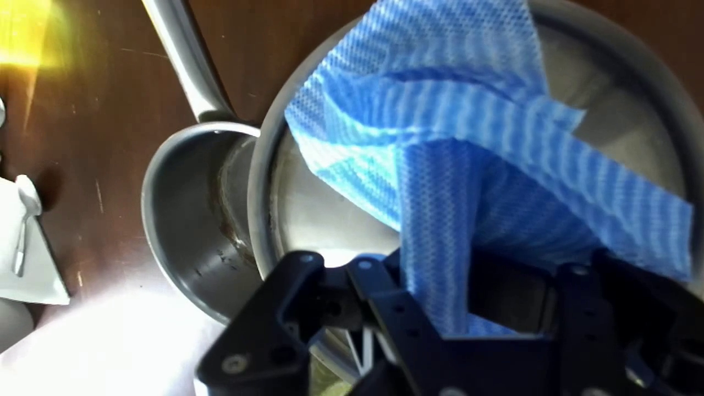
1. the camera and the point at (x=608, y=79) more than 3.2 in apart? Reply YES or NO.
YES.
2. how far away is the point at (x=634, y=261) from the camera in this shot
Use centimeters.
The point at (x=634, y=261) sits 11.9 cm from the camera.
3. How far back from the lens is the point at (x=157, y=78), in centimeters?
The point at (x=157, y=78) lies at roughly 34.6 cm from the camera.
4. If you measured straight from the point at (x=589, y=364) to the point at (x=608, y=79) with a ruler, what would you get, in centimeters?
The real-world distance between the point at (x=589, y=364) and the point at (x=608, y=79) is approximately 11.8 cm.
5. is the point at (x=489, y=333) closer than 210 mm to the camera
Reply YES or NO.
YES.
